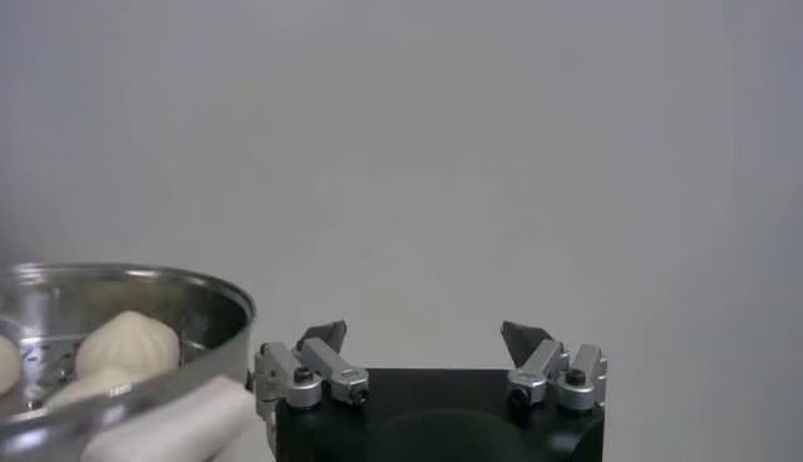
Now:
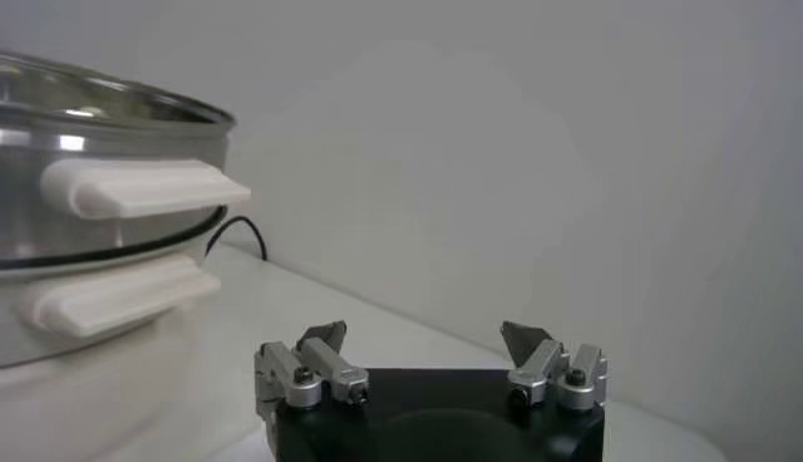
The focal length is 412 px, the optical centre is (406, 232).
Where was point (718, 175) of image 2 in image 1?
[740, 271]
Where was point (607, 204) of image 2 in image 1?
[632, 309]
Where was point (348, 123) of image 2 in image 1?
[363, 254]
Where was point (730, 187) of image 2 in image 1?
[757, 282]
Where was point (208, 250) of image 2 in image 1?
hidden
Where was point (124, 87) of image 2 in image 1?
[156, 273]
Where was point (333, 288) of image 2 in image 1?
hidden
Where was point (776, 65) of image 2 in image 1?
[770, 161]
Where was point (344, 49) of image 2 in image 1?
[351, 187]
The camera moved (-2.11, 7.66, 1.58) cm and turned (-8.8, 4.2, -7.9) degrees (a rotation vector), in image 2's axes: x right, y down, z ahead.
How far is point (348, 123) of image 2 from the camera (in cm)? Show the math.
In image 1: (363, 254)
Lens distortion: small
With the camera's turn undone = (363, 254) rotated by (8.8, -4.2, 7.9) degrees = (334, 182)
Parallax in y = 182 - 123 = 59 px
Pixels from centre = 182 - 232 = -50 px
Depth = (focal length * move down - pixels from centre * move ahead) / parallax = (412 * 7.66 - (-50) * 1.58) / 59 = (3155.92 - (-79)) / 59 = 3234.92 / 59 = 54.8 cm
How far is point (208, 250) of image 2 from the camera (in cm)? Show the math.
In image 1: hidden, so can't triangulate
Depth ~ 59.6 cm
